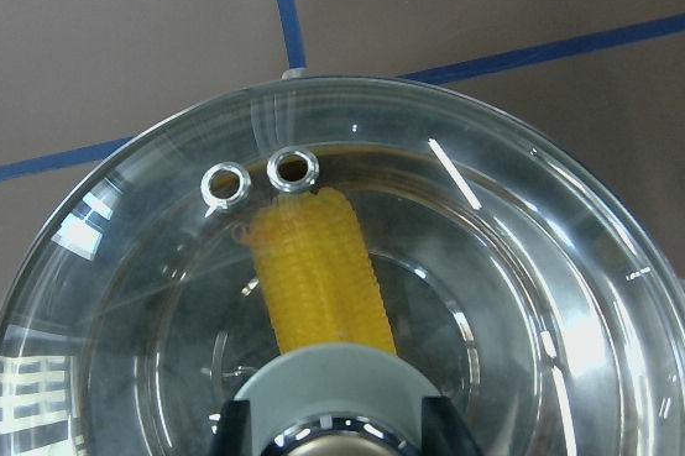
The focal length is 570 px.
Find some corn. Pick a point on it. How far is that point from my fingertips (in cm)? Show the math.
Where the fingertips would meet: pixel (335, 429), depth ≈ 16.0 cm
Corn: pixel (320, 292), depth ≈ 23.8 cm
Forward = object depth − fingertip depth = 23.8 − 16.0 = 7.8 cm
Right of the fingertips ≈ -0.1 cm
Down from the fingertips ≈ -2.8 cm
Straight-line distance = √(forward² + right² + down²) = √(7.8² + (-0.1)² + (-2.8)²) = 8.3 cm
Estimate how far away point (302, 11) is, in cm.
34.2
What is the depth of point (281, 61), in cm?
34.2
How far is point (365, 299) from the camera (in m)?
0.24
